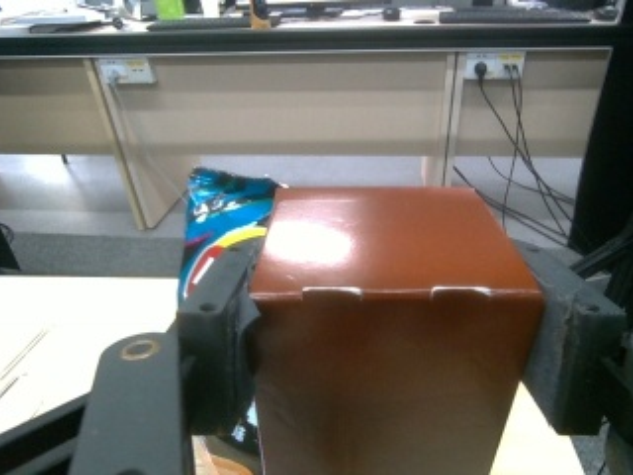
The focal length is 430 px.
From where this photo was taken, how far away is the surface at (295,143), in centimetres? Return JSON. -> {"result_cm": 151.1}
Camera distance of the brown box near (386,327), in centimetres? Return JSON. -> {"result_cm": 7.6}
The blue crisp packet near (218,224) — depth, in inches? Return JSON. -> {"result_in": 8.0}
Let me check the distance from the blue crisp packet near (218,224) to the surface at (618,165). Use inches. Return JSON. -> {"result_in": 45.6}
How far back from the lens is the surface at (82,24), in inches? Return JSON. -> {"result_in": 56.8}
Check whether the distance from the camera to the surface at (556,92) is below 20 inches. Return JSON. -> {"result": false}
